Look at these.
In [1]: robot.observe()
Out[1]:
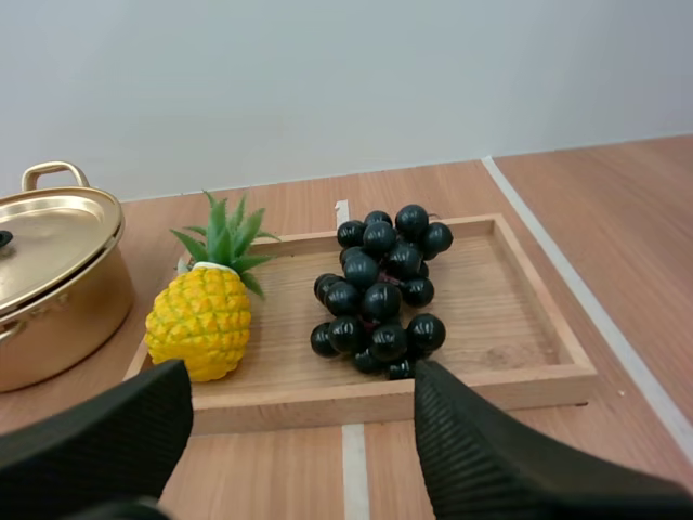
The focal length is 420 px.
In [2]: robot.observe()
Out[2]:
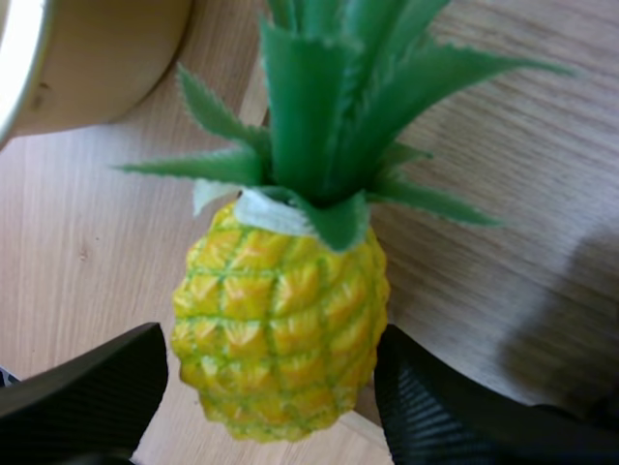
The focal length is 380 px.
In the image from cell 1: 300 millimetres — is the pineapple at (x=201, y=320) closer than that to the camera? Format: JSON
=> {"result": true}
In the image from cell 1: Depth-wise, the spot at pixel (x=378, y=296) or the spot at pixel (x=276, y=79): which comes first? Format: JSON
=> {"result": "spot at pixel (x=378, y=296)"}
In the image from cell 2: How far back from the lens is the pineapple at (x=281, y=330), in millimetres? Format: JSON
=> {"result_mm": 75}
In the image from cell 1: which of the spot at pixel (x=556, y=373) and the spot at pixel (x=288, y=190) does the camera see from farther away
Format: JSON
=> {"result": "spot at pixel (x=288, y=190)"}
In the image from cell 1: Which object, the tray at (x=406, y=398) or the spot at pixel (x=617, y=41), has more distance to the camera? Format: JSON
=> {"result": "spot at pixel (x=617, y=41)"}
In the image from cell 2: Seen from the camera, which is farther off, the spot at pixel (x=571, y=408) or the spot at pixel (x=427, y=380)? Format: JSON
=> {"result": "spot at pixel (x=571, y=408)"}
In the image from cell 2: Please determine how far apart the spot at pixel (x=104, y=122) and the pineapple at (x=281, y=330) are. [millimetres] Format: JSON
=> {"result_mm": 125}
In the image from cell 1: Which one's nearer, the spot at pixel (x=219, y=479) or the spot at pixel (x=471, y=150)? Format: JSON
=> {"result": "spot at pixel (x=219, y=479)"}
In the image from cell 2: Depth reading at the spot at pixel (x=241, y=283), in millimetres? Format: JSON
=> {"result_mm": 76}
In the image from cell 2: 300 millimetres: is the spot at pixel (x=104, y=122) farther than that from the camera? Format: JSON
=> {"result": false}
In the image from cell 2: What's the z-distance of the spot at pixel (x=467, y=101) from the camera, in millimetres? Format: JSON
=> {"result_mm": 104}
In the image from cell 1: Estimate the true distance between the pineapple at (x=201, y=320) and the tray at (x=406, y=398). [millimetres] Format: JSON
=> {"result_mm": 116}
